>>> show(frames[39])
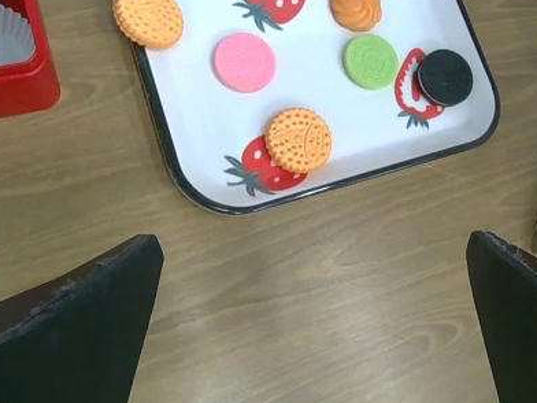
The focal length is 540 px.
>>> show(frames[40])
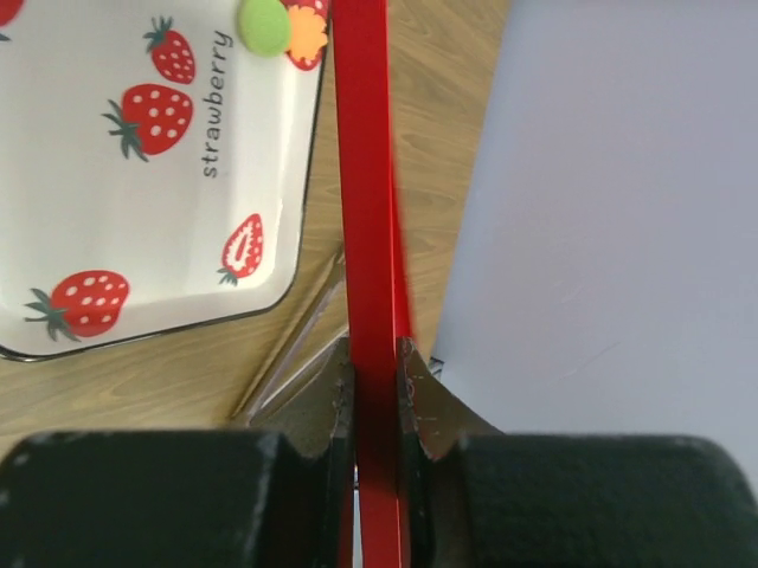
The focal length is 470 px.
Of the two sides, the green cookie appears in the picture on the left.
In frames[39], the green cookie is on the right.
